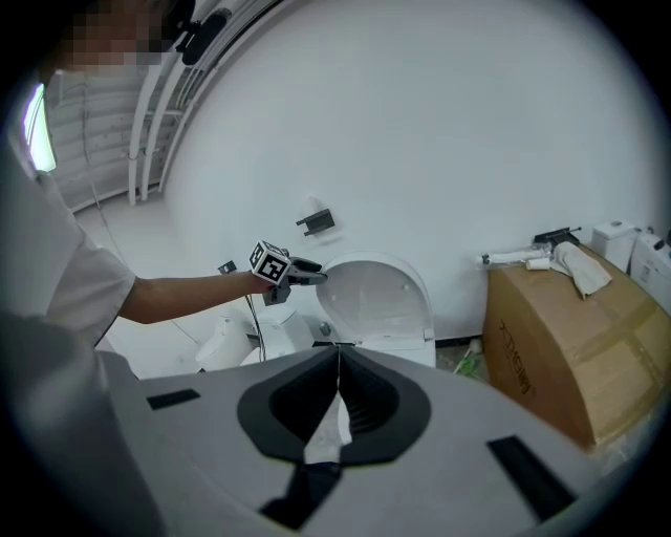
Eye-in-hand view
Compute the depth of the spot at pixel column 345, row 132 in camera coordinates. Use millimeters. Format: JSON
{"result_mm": 594}

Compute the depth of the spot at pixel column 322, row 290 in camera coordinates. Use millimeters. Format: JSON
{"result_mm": 519}

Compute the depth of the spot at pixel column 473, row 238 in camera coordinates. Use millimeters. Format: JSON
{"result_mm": 609}

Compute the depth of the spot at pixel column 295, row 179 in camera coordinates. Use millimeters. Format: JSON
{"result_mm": 784}

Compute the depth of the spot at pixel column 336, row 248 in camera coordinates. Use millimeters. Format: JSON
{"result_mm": 897}

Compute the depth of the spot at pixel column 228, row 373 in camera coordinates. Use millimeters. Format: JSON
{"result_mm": 61}

